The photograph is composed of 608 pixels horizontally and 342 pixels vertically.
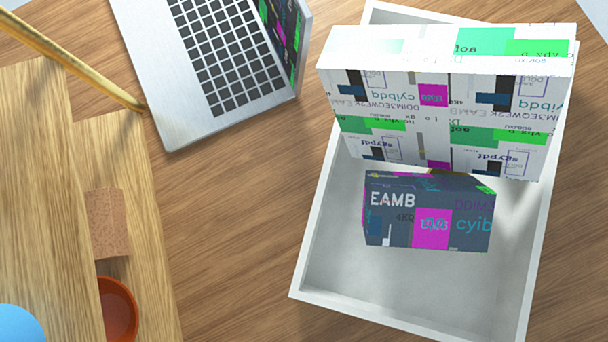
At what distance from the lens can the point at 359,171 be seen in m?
0.56

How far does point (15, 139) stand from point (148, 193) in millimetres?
185

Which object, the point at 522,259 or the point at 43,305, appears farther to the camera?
the point at 522,259

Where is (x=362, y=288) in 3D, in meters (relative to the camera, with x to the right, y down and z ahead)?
(0.076, 0.153, 0.533)

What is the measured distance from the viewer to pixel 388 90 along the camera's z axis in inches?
14.75

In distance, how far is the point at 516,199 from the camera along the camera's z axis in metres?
0.53

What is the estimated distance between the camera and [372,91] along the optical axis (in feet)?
1.26

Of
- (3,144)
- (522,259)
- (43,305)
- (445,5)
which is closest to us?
(43,305)

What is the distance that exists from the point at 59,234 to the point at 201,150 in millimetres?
232

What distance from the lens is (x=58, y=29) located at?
24.94 inches

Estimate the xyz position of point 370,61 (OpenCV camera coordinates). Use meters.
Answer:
(0.059, -0.098, 0.364)

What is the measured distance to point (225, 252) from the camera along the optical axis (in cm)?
55.7

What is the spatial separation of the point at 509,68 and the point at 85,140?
54.5 centimetres

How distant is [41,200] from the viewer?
39.4 centimetres

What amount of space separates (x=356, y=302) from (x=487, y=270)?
0.17 meters

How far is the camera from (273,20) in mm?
521
